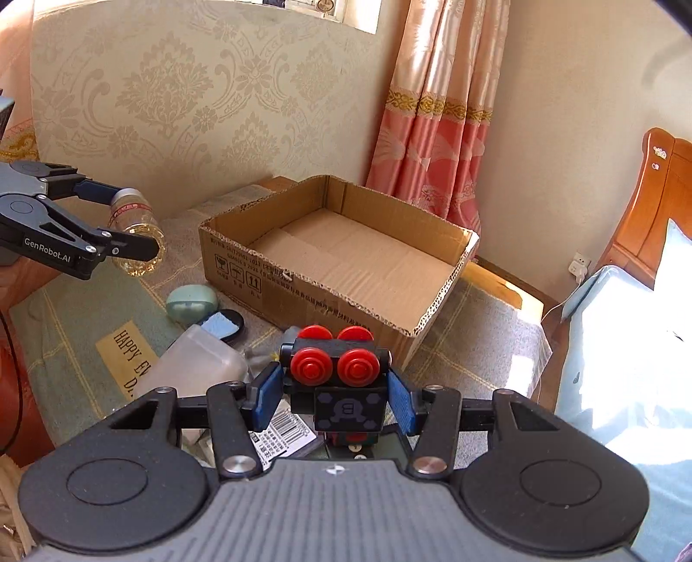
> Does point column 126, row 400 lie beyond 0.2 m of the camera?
yes
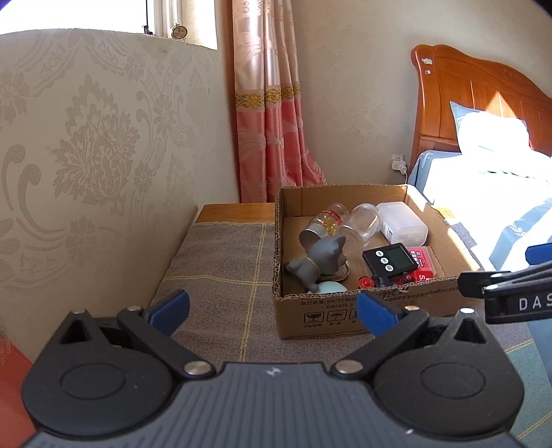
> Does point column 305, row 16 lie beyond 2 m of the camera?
no
